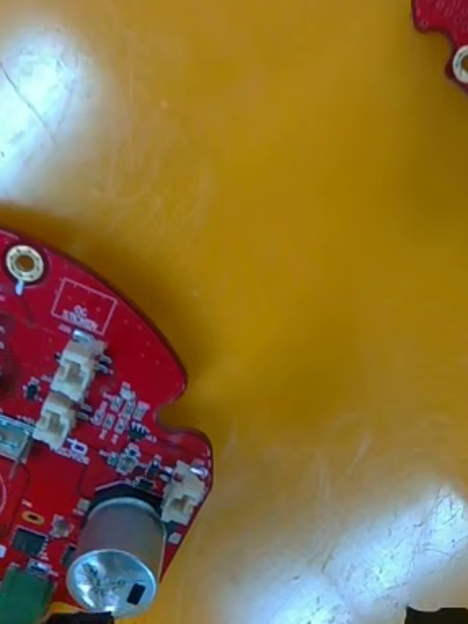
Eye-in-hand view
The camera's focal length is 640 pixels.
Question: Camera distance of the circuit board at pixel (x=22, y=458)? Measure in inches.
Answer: 4.7 inches

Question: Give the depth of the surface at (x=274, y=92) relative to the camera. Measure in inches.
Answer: 4.6 inches

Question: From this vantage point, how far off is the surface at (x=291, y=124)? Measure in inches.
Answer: 4.7 inches

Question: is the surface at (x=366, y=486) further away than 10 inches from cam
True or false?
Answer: false

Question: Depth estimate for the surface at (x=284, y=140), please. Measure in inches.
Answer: 4.7 inches

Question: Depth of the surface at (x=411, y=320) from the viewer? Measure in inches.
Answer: 5.1 inches

